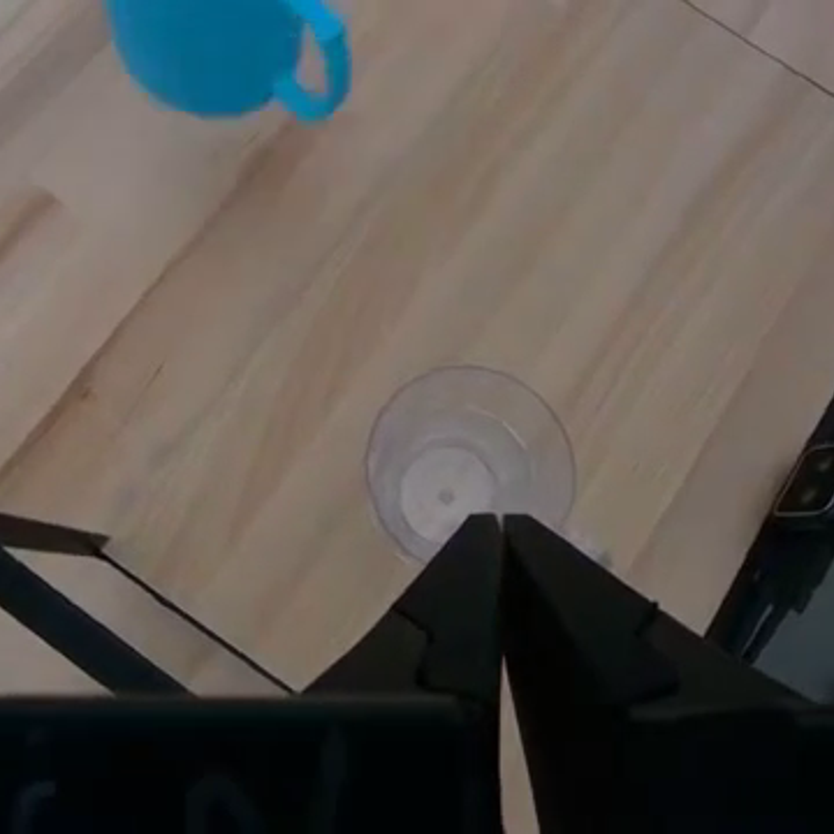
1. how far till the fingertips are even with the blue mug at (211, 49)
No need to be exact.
about 26 centimeters
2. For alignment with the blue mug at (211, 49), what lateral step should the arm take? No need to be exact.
left: 11 centimeters
